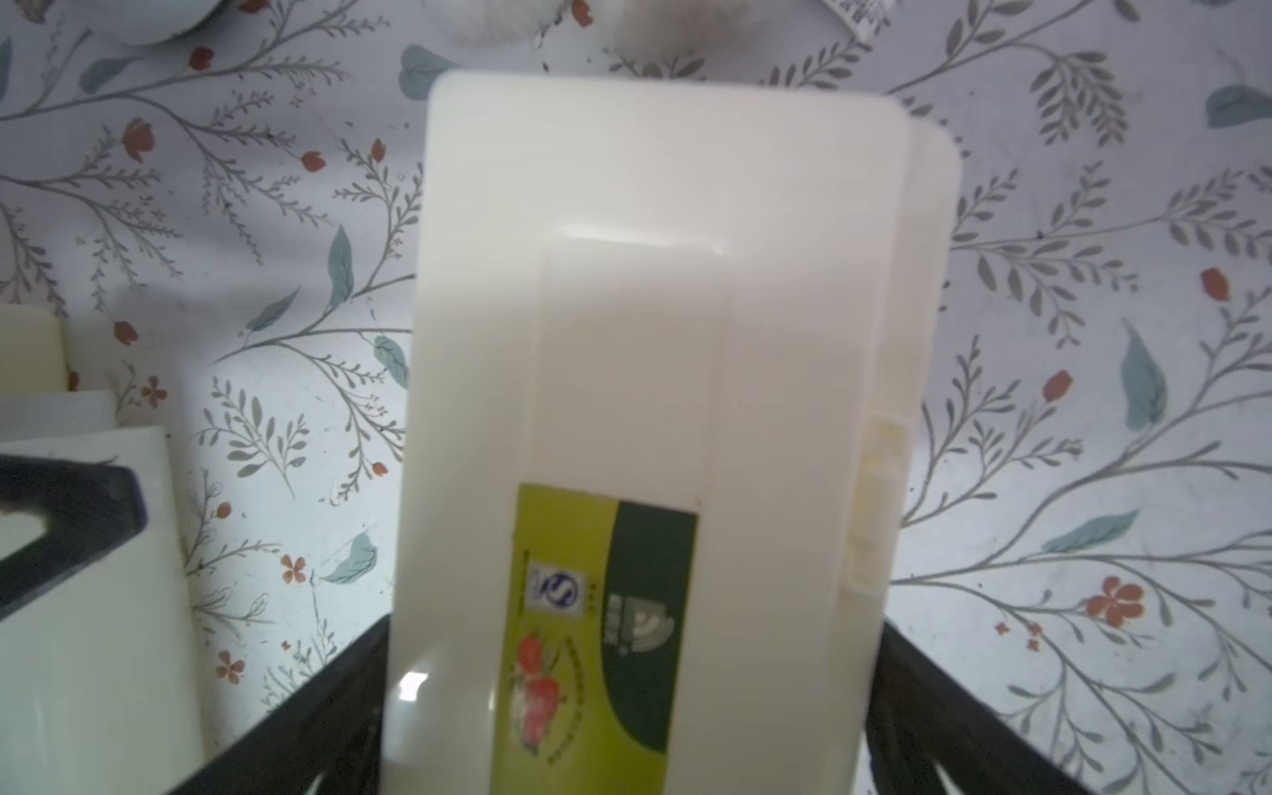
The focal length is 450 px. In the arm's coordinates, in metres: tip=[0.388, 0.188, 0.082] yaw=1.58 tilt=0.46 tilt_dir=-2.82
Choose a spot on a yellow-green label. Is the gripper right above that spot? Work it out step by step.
Yellow-green label: at (603, 556)
Where the gripper would land: (633, 643)
Gap right in the image ≈ -0.004 m
Gap up in the image ≈ 0.022 m
Image right, in the arm's axes = (cos(yaw), sin(yaw)) = (cos(1.58), sin(1.58)) = (-0.009, 1.000)
Image up, in the arm's axes = (-sin(yaw), cos(yaw)) = (-1.000, -0.009)
Move = gap right × image right + gap up × image up = -0.004 × (-0.009, 1.000) + 0.022 × (-1.000, -0.009) = (-0.022, -0.004) m
New position = tip + move = (0.388, 0.188) + (-0.022, -0.004) = (0.366, 0.184) m
Distance to move = √((-0.022)² + (-0.004)²) = 0.022 m
Lined up (within 0.02 m)? 0.022 ≥ 0.02, so no
